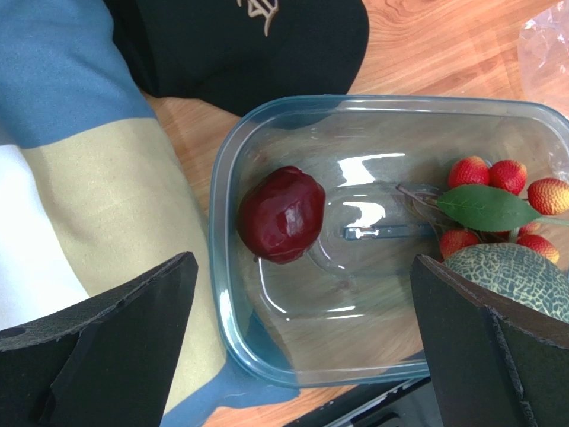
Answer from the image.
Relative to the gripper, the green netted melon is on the right.
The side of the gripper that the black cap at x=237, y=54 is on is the left.
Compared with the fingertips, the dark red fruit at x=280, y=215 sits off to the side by 2.2cm left.
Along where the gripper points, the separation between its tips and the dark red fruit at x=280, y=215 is 13.1cm.
